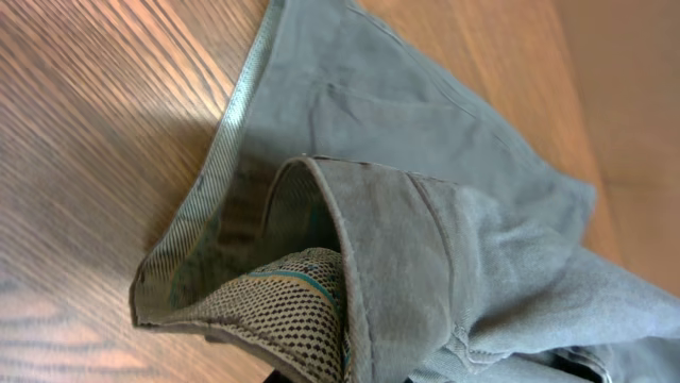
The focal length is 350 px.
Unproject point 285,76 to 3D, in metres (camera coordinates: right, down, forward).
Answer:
(-0.039, -0.082, 0.243)

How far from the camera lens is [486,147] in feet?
1.217

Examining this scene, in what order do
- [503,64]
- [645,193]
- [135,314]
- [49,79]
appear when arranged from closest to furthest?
1. [49,79]
2. [135,314]
3. [503,64]
4. [645,193]

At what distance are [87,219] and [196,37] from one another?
0.124 meters

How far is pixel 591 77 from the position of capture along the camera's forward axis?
0.431m

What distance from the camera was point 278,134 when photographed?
0.809 feet

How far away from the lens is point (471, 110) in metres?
0.346

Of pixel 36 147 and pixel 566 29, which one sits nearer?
pixel 36 147

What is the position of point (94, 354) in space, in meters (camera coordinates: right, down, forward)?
(-0.148, 0.097, 0.204)

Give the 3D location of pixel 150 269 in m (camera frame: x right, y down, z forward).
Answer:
(-0.118, 0.048, 0.212)

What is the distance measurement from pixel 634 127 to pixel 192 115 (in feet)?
1.707

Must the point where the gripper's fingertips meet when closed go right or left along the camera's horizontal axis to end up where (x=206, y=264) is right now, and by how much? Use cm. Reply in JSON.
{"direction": "left", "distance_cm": 8.9}

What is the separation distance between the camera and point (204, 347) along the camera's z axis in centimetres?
24.0

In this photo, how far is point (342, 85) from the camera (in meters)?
0.268

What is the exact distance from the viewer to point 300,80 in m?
0.249

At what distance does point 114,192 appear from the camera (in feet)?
0.652

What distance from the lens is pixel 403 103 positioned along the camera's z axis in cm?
30.3

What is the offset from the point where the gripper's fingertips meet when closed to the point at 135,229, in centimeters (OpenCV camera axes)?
(-12.3, -1.2, 11.2)

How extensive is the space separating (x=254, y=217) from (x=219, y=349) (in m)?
0.098

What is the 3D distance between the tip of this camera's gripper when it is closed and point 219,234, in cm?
16.0

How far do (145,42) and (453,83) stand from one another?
257mm

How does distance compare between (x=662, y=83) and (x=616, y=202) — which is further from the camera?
(x=616, y=202)

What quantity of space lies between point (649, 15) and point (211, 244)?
0.470 m

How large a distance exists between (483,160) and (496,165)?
0.90 inches

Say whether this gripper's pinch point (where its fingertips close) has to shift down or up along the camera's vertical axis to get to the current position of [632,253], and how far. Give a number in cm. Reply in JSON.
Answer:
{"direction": "down", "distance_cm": 7.3}

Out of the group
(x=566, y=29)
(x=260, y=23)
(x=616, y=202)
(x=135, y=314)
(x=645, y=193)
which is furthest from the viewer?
(x=616, y=202)

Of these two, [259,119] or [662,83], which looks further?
[662,83]
